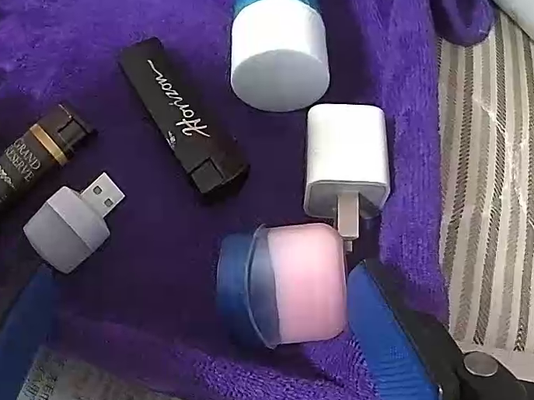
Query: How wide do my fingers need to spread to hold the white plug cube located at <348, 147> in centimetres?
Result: About 2.5 centimetres across.
